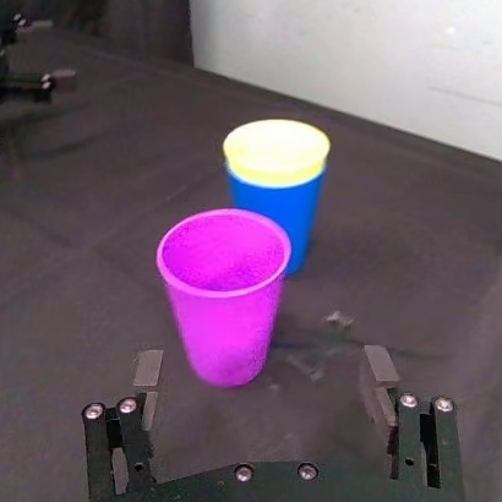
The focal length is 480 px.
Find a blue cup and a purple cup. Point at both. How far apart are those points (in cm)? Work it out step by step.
Blue cup: at (292, 207), depth ≈ 29.0 cm
Purple cup: at (223, 260), depth ≈ 27.3 cm
Difference in the image plane ≈ 5.1 cm
Depth difference = 29.0 - 27.3 = 1.7 cm
Distance = sqrt(difference in the image plane^2 + depth difference^2) = sqrt(5.1^2 + 1.7^2) = 5.4 cm
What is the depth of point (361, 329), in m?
0.295
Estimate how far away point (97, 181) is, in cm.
44.0
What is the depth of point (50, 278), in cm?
33.6
